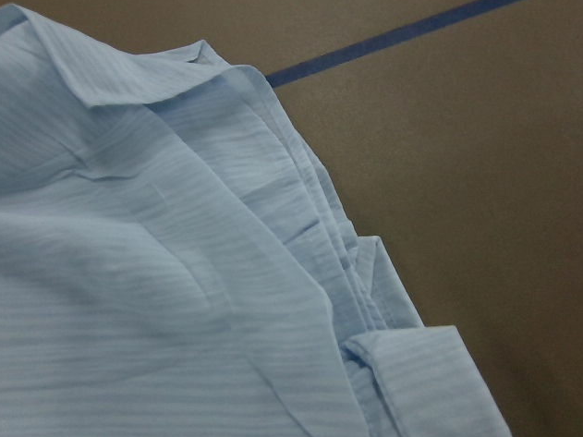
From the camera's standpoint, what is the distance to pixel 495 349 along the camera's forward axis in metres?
0.182

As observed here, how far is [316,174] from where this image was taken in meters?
0.213

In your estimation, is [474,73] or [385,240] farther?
[474,73]

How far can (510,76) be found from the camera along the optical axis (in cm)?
22.7

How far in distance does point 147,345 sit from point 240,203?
7.9cm

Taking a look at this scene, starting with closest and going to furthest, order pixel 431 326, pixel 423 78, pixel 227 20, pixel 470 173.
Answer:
pixel 431 326 < pixel 470 173 < pixel 423 78 < pixel 227 20

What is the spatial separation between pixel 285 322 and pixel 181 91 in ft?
0.440

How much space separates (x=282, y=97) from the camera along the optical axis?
0.782 ft

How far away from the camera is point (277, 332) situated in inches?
7.42

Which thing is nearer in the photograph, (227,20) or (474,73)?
(474,73)

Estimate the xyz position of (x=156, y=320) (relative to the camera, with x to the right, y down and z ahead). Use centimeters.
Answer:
(-6.3, 4.7, 20.0)

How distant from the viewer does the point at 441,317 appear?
19.0cm

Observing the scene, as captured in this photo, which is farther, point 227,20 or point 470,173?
point 227,20

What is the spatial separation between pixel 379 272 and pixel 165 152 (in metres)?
0.124

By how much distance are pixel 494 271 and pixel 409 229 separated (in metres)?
0.042

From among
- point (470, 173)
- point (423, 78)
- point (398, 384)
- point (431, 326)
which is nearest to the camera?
point (398, 384)

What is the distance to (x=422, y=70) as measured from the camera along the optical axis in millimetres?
235

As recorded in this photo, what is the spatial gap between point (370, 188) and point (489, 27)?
120 millimetres

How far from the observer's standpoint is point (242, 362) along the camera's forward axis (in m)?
0.190

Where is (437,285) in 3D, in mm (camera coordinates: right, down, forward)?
(66, 30, 195)

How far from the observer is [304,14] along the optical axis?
258 millimetres

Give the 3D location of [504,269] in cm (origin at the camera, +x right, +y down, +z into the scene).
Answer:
(9.7, 2.3, 19.3)

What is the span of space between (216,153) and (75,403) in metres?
0.135
